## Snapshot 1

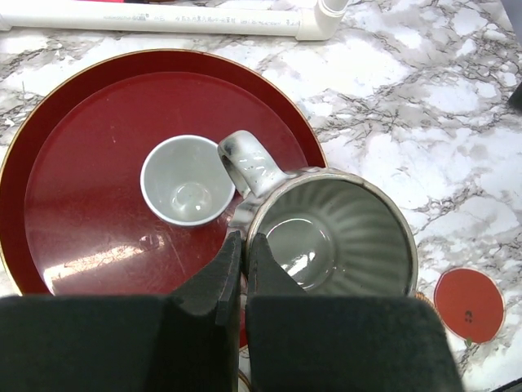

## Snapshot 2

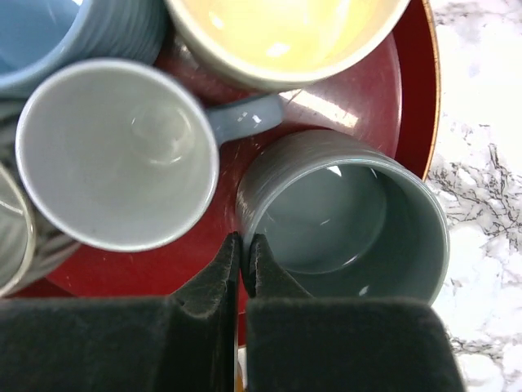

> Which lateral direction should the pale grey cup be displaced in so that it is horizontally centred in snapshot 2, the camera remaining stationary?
Right
